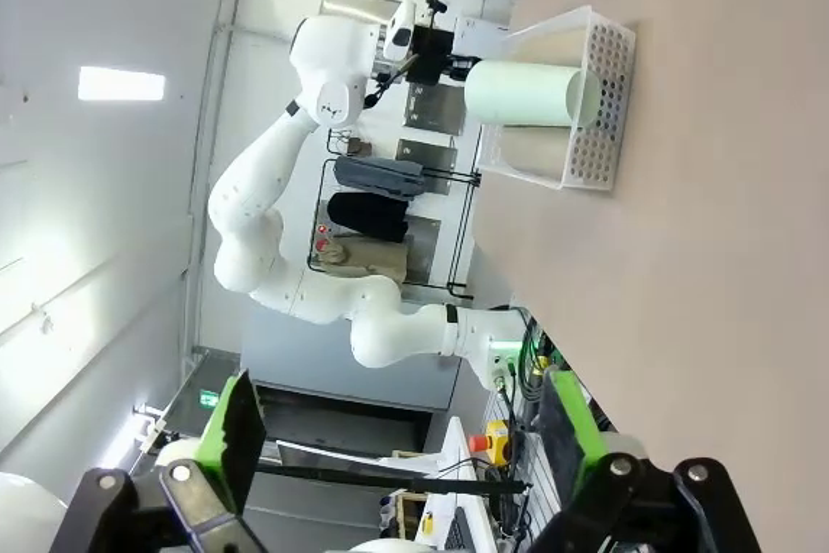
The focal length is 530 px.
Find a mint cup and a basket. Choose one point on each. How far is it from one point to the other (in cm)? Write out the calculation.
Mint cup: at (525, 91), depth ≈ 56.8 cm
Basket: at (601, 119), depth ≈ 55.1 cm
Offset across the image ≈ 8.9 cm
Depth offset = 56.8 - 55.1 = 1.7 cm
Distance = √(offset across the image² + depth offset²) = √(8.9² + 1.7²) = 9.1 cm
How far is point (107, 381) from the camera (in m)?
2.856
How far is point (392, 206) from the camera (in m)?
4.166
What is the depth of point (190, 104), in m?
3.494
